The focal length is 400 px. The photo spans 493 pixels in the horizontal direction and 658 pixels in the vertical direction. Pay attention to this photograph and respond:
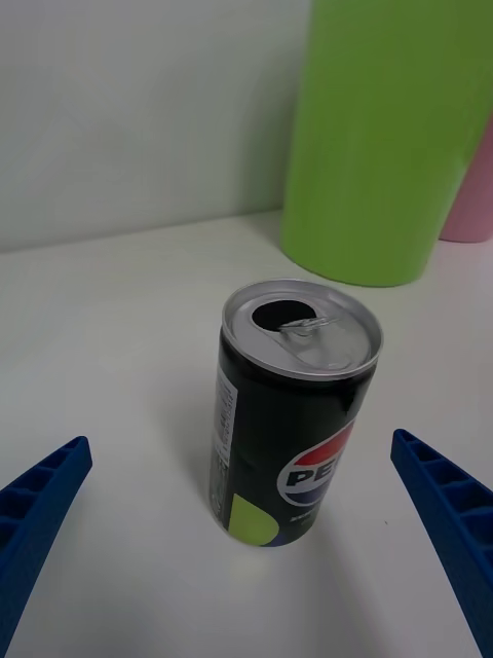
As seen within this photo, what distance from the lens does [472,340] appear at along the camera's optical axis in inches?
12.30

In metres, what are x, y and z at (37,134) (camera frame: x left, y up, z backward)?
(0.165, 0.156, -0.318)

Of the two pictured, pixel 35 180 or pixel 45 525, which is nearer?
pixel 45 525

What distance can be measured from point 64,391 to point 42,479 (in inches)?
4.40

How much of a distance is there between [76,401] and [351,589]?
166 millimetres

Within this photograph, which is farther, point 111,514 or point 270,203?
point 270,203

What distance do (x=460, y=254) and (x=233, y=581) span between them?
415mm

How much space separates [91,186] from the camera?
14.19 inches

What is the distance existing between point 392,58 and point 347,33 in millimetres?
36

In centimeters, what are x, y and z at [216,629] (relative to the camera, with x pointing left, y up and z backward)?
(1.1, -11.0, -14.7)

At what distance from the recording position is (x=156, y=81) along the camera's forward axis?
1.112 feet

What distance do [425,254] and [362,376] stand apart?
28.8 centimetres

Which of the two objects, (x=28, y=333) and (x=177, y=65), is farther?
(x=177, y=65)

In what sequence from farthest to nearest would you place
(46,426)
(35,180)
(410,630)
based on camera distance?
(35,180) → (46,426) → (410,630)

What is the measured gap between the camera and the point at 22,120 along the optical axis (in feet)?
1.011

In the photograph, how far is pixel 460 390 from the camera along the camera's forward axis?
26.6 centimetres

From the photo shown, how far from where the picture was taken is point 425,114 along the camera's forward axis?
27.9 centimetres

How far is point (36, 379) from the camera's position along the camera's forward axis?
23.6 cm

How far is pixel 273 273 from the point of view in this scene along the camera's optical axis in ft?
1.191

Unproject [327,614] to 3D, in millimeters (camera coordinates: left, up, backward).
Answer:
(-31, -108, -153)

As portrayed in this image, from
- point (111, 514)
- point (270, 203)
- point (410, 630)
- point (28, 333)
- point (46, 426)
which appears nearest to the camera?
point (410, 630)

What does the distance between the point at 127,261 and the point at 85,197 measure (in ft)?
0.238

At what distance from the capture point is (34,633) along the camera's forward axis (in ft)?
0.466
